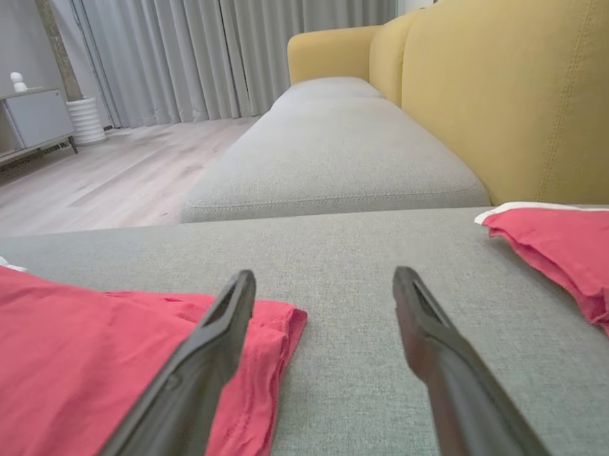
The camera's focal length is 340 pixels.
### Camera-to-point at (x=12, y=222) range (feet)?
5.1

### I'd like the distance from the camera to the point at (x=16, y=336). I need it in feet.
0.7

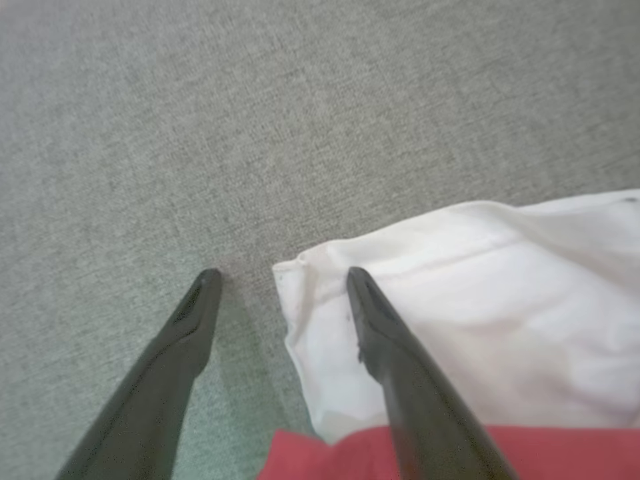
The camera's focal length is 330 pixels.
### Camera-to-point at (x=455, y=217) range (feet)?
0.4

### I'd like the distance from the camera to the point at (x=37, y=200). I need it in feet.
0.3

